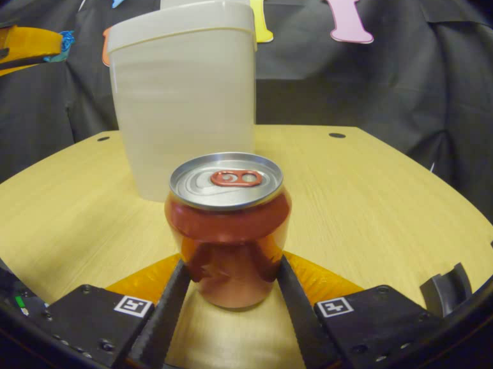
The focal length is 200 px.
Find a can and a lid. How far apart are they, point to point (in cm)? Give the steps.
Can: at (227, 206), depth ≈ 8.1 cm
Lid: at (222, 180), depth ≈ 9.7 cm
Difference across the image ≈ 1.1 cm
Depth difference = 9.7 - 8.1 = 1.6 cm
Distance = √(difference across the image² + depth difference²) = √(1.1² + 1.6²) = 1.9 cm
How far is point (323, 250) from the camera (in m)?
0.187
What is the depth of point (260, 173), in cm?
10.3
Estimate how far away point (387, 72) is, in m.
0.513
